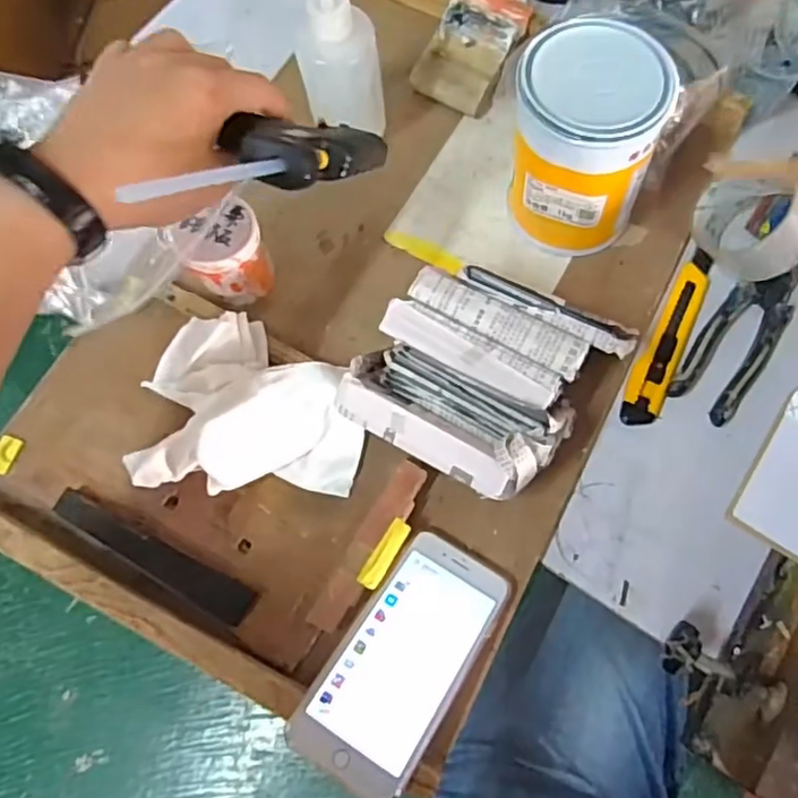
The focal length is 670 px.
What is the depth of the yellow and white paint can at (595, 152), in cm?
50.3
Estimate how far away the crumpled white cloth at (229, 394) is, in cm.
48.7
